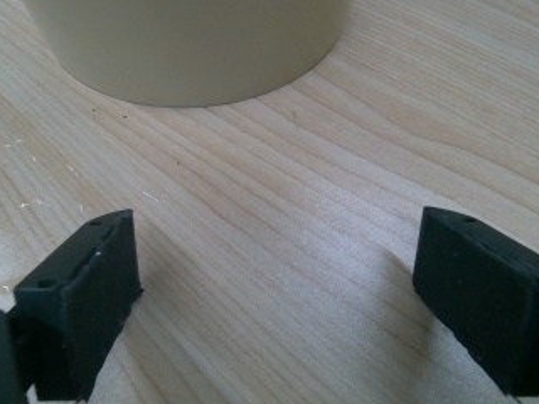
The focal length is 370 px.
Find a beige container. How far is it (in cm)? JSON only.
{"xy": [191, 51], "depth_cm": 11.3}
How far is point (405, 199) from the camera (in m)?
0.116
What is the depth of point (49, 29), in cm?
12.3
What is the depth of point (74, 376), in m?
0.058
